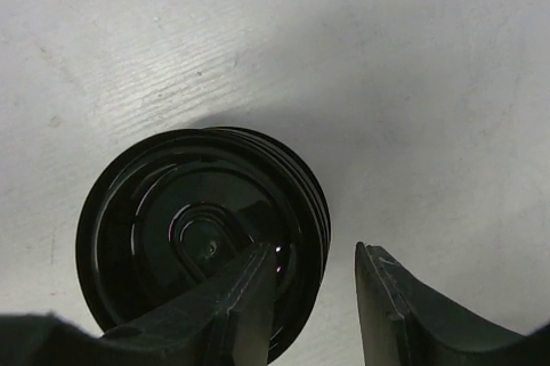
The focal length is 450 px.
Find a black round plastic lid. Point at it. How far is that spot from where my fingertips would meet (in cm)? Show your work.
Where the fingertips would meet: pixel (308, 234), depth ≈ 14.9 cm
Black round plastic lid: pixel (184, 201), depth ≈ 17.2 cm
Ahead = object depth − fingertip depth = 17.2 − 14.9 = 2.3 cm
Right of the fingertips ≈ -4.8 cm
Down from the fingertips ≈ -1.0 cm
Distance = √(ahead² + right² + down²) = √(2.3² + (-4.8)² + (-1.0)²) = 5.4 cm
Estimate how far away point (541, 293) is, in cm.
24.2
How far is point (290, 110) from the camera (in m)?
0.208
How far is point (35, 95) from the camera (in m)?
0.195
